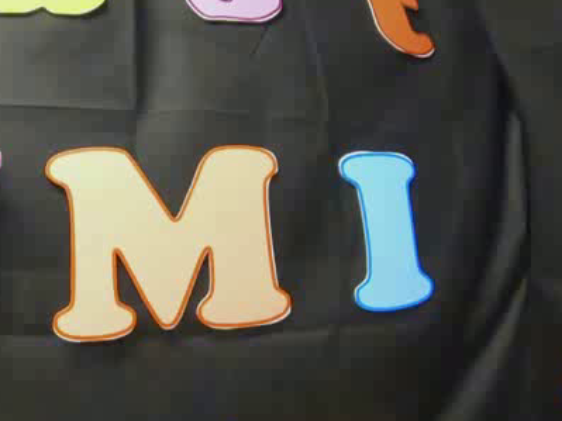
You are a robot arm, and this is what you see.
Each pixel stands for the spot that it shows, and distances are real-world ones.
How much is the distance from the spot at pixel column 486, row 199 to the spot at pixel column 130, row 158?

About 0.660 metres

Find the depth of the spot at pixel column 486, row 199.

About 0.823 metres

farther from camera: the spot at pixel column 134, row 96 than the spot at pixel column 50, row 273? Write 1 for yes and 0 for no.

1

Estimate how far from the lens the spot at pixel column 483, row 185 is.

About 0.830 metres

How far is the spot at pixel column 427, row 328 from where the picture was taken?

About 0.716 metres

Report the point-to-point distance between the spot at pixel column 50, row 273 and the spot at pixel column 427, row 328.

About 0.602 metres

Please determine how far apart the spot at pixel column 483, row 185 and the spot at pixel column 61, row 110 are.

About 0.764 metres

